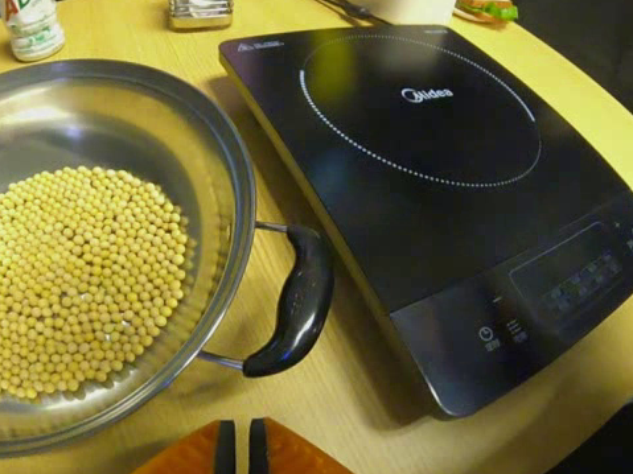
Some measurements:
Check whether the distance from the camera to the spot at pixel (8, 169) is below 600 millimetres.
yes
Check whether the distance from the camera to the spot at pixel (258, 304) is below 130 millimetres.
no
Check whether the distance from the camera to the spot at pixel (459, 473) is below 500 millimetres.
yes
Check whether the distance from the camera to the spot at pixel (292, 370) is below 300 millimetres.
yes
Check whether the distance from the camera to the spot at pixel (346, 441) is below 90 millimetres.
no
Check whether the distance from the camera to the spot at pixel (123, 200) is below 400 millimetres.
yes
